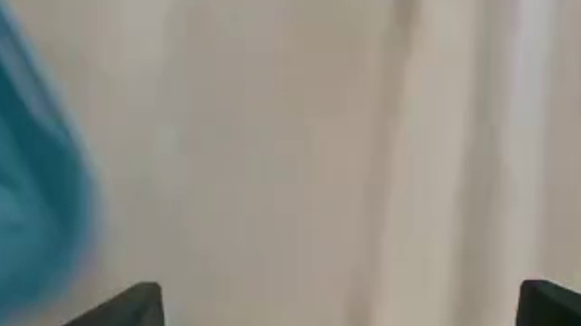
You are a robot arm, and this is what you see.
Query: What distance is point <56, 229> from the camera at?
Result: 24.2 cm
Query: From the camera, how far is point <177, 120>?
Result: 27.1 cm
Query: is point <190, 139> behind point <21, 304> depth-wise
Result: yep
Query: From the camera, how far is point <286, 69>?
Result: 29.3 cm
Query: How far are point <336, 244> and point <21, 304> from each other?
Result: 13.7 cm
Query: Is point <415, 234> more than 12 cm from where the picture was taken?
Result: yep
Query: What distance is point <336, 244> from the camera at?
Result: 27.7 cm
